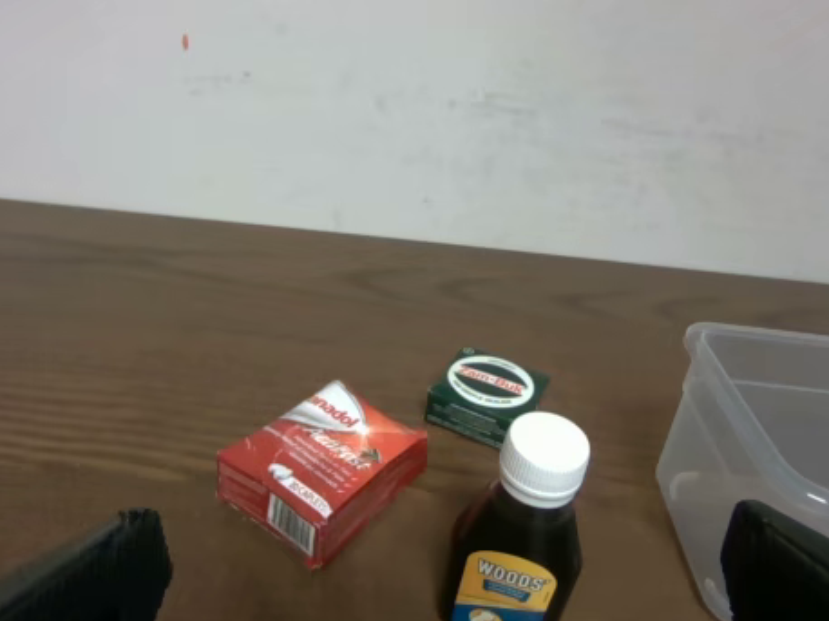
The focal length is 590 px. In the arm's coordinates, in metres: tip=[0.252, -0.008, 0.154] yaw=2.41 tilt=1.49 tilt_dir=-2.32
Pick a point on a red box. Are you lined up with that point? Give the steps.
Red box: at (315, 471)
Going straight down, the gripper lands: below the picture
Offset right in the picture ≈ -0.036 m
Offset up in the picture ≈ 0.142 m
Picture right, in the arm's axes = (cos(yaw), sin(yaw)) = (cos(2.41), sin(2.41)) = (-0.744, 0.668)
Picture up, in the arm's axes = (-sin(yaw), cos(yaw)) = (-0.668, -0.744)
Move = offset right × picture right + offset up × picture up = -0.036 × (-0.744, 0.668) + 0.142 × (-0.668, -0.744) = (-0.068, -0.130) m
Goal = tip + move = (0.252, -0.008) + (-0.068, -0.130) = (0.184, -0.138) m
Length of the move = √((-0.068)² + (-0.130)²) = 0.147 m
Lined up (within 0.02 m)? 0.147 ≥ 0.02, so no
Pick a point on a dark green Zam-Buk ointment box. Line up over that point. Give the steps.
Dark green Zam-Buk ointment box: at (489, 390)
Going straight down, the gripper lands: below the picture
Offset right in the picture ≈ 0.058 m
Offset up in the picture ≈ 0.233 m
Picture right, in the arm's axes = (cos(yaw), sin(yaw)) = (cos(2.41), sin(2.41)) = (-0.744, 0.668)
Picture up, in the arm's axes = (-sin(yaw), cos(yaw)) = (-0.668, -0.744)
Move = offset right × picture right + offset up × picture up = 0.058 × (-0.744, 0.668) + 0.233 × (-0.668, -0.744) = (-0.199, -0.135) m
Goal = tip + move = (0.252, -0.008) + (-0.199, -0.135) = (0.053, -0.143) m
Length of the move = √((-0.199)² + (-0.135)²) = 0.240 m
Lined up before moving (within 0.02 m)? 0.240 ≥ 0.02, so no
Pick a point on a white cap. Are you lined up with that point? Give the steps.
White cap: at (545, 444)
Going straight down, the gripper lands: below the picture
Offset right in the picture ≈ 0.050 m
Offset up in the picture ≈ 0.092 m
Picture right, in the arm's axes = (cos(yaw), sin(yaw)) = (cos(2.41), sin(2.41)) = (-0.744, 0.668)
Picture up, in the arm's axes = (-sin(yaw), cos(yaw)) = (-0.668, -0.744)
Move = offset right × picture right + offset up × picture up = 0.050 × (-0.744, 0.668) + 0.092 × (-0.668, -0.744) = (-0.099, -0.035) m
Goal = tip + move = (0.252, -0.008) + (-0.099, -0.035) = (0.153, -0.043) m
Length of the move = √((-0.099)² + (-0.035)²) = 0.105 m
Lined up (within 0.02 m)? 0.105 ≥ 0.02, so no
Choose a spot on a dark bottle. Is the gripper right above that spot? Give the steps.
Dark bottle: at (513, 563)
Going straight down, the gripper lands: below the picture
Offset right in the picture ≈ 0.047 m
Offset up in the picture ≈ 0.079 m
Picture right, in the arm's axes = (cos(yaw), sin(yaw)) = (cos(2.41), sin(2.41)) = (-0.744, 0.668)
Picture up, in the arm's axes = (-sin(yaw), cos(yaw)) = (-0.668, -0.744)
Move = offset right × picture right + offset up × picture up = 0.047 × (-0.744, 0.668) + 0.079 × (-0.668, -0.744) = (-0.088, -0.027) m
Goal = tip + move = (0.252, -0.008) + (-0.088, -0.027) = (0.164, -0.035) m
Length of the move = √((-0.088)² + (-0.027)²) = 0.092 m
Lined up (within 0.02 m)? 0.092 ≥ 0.02, so no
